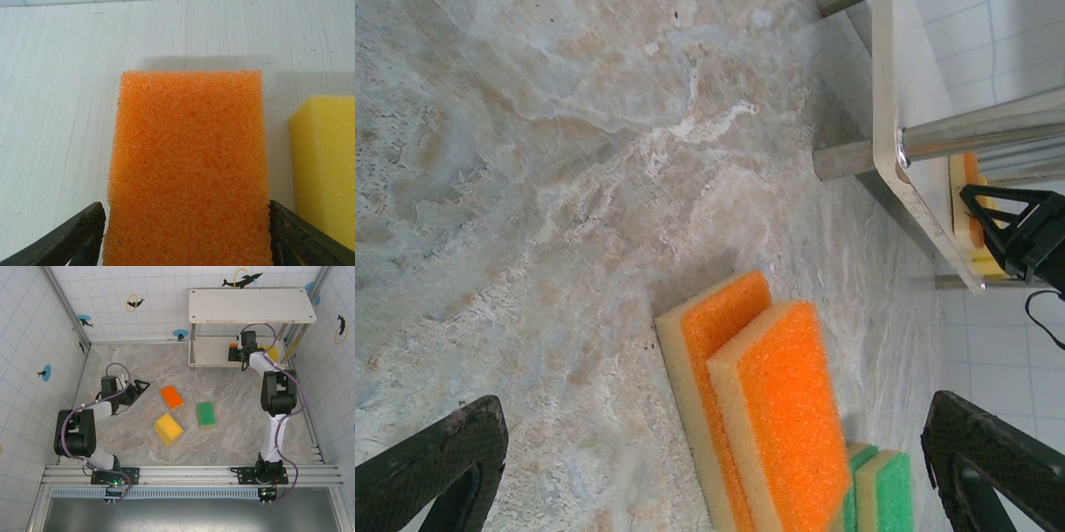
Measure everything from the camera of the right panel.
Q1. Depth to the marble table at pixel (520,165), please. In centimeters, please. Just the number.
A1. 14.9

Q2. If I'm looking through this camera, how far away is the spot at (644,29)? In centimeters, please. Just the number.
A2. 20.3

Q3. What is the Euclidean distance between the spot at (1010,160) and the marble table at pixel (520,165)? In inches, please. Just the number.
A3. 33.1

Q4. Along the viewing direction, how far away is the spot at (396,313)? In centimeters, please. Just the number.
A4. 11.7

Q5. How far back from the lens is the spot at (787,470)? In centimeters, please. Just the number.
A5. 19.3

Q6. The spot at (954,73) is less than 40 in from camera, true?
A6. yes

